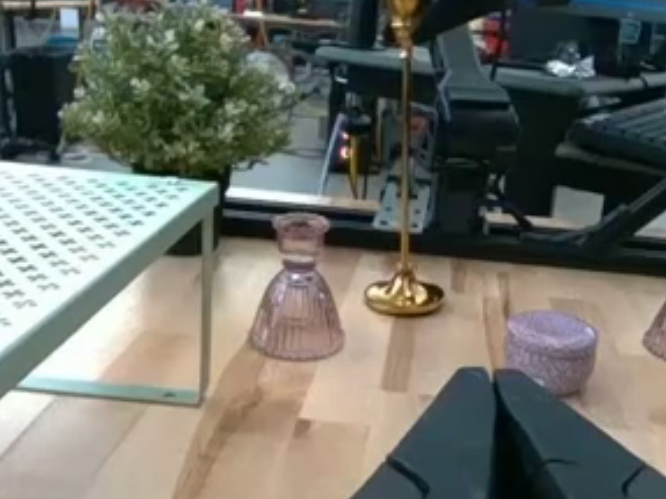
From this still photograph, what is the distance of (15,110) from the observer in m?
3.286

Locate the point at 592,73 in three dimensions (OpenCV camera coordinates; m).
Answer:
(0.395, -0.268, 1.108)

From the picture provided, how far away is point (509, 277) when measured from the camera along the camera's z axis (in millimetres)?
650

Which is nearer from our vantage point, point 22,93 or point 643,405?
point 643,405

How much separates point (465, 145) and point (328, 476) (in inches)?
14.11

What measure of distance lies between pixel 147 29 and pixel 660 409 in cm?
50.1

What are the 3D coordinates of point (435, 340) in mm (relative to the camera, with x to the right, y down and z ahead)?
(75, 65, 535)

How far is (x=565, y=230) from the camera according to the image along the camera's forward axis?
2.511 feet

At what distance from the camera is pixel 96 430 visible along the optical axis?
421mm

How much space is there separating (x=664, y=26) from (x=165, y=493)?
1.247 m

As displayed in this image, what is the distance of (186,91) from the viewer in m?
0.641

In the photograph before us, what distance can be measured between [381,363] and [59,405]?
0.642 feet

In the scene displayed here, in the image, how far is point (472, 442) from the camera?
7.9cm

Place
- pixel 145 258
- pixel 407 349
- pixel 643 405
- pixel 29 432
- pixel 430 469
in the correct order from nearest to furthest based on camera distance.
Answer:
pixel 430 469, pixel 145 258, pixel 29 432, pixel 643 405, pixel 407 349

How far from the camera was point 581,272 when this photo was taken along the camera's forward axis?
0.665 m

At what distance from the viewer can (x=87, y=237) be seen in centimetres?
32.3

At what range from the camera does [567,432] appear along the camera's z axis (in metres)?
0.080

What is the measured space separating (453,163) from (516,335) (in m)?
0.279

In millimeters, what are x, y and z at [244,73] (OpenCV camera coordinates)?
(-73, -152, 666)

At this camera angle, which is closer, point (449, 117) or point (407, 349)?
point (407, 349)

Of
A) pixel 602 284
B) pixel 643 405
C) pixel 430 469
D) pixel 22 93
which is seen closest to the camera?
pixel 430 469

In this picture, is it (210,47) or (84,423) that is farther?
(210,47)

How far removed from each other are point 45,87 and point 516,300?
3.050m
